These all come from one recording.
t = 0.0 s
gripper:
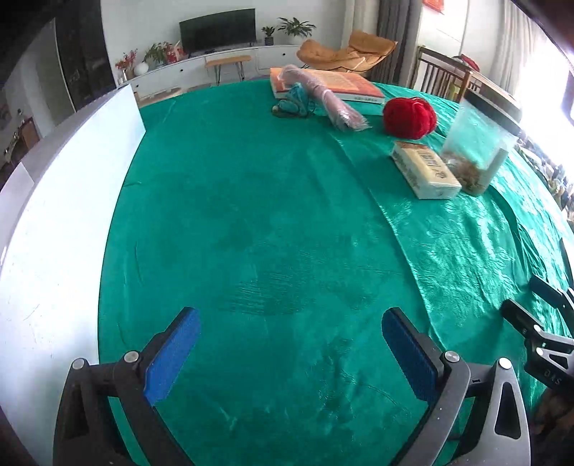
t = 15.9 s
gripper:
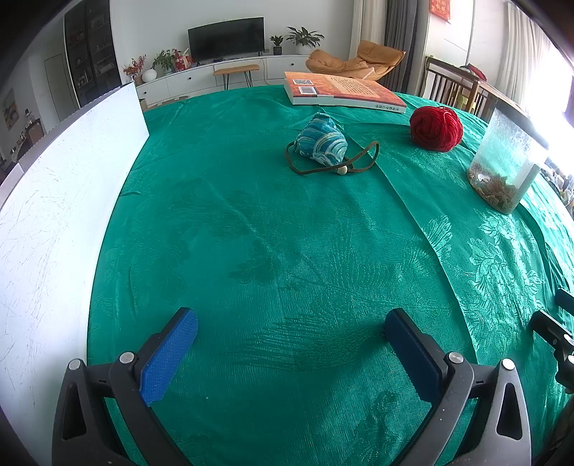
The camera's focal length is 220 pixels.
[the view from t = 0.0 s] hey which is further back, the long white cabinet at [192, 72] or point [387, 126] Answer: The long white cabinet at [192, 72].
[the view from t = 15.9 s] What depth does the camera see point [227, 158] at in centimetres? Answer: Approx. 20.3 cm.
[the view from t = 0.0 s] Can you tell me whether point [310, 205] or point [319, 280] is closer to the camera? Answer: Point [319, 280].
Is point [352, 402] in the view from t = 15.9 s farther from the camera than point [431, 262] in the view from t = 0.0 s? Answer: Nope.
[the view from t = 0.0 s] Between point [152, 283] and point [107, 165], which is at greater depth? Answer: Point [107, 165].
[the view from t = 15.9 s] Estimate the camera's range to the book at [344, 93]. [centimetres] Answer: Approx. 29.3 cm.
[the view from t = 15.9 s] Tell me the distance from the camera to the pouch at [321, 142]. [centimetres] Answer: Approx. 17.6 cm.
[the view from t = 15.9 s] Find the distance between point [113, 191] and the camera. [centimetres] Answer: Approx. 16.6 cm.
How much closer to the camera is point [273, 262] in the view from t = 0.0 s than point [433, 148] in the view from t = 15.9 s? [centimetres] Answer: 6.6 cm.
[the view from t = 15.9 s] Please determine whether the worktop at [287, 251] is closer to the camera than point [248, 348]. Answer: Nope.
